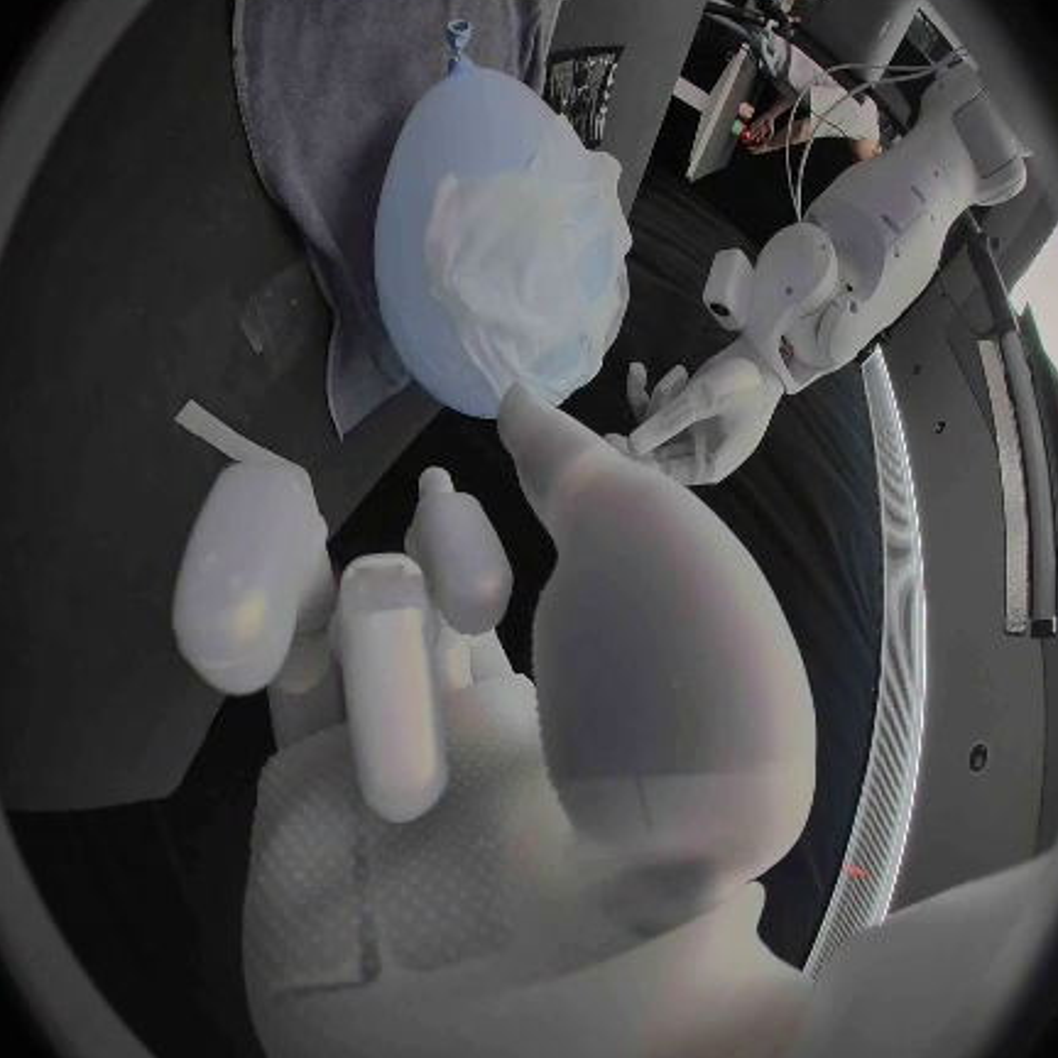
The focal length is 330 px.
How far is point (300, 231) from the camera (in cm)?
14.2
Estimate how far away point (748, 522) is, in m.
0.94
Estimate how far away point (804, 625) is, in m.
0.88
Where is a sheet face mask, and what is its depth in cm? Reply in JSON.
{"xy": [527, 268], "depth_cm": 14.7}
